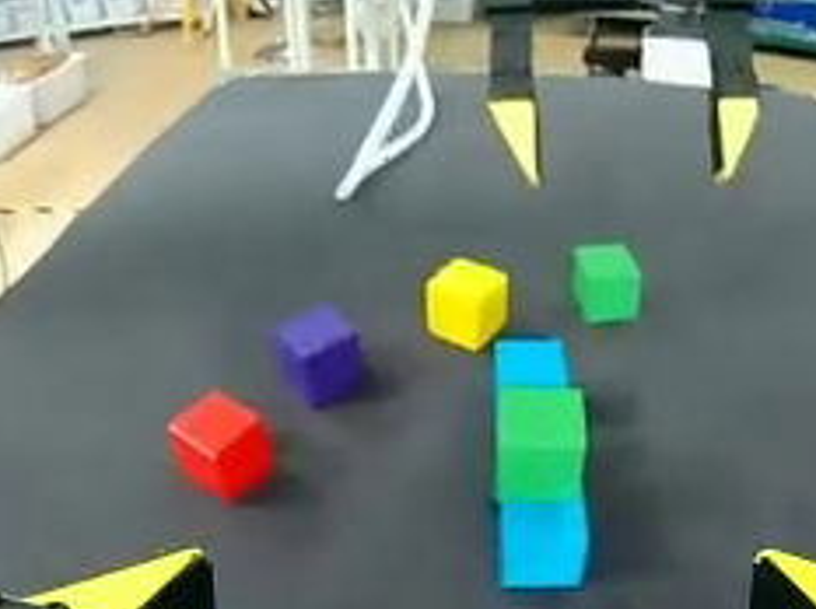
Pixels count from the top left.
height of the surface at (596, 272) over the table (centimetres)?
2.7 cm

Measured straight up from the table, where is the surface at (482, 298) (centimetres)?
2.7 cm

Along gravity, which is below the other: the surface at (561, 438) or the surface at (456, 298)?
the surface at (456, 298)

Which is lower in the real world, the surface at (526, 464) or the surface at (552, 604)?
the surface at (552, 604)

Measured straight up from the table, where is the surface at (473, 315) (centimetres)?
1.9 cm

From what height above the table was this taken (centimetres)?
23.5 cm

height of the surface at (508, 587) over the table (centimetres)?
0.0 cm

